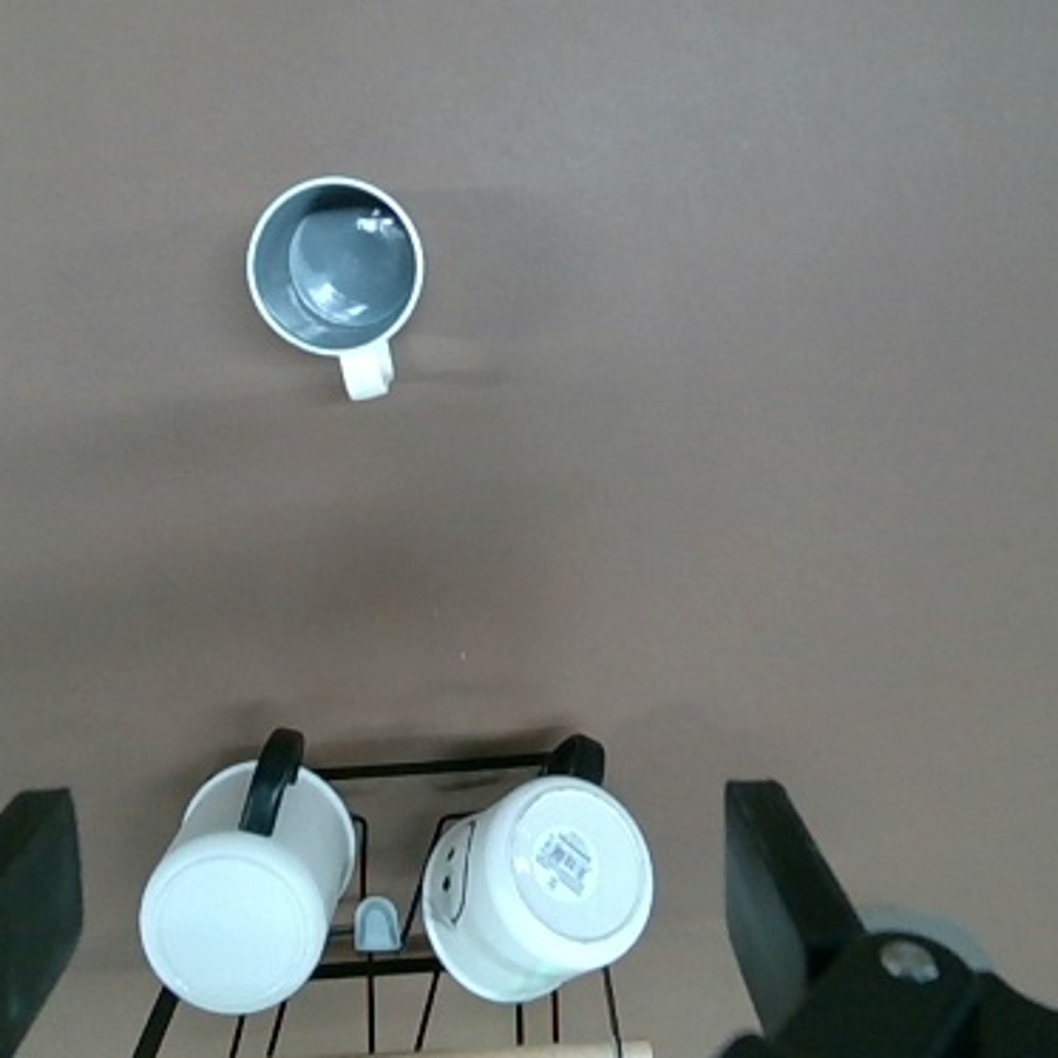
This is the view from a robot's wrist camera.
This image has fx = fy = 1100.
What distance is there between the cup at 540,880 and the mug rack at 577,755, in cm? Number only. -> 8.2
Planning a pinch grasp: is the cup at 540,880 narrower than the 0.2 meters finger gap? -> yes
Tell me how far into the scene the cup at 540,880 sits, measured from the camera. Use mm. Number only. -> 502
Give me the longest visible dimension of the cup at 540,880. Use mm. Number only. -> 118
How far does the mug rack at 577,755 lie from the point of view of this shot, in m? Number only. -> 0.572
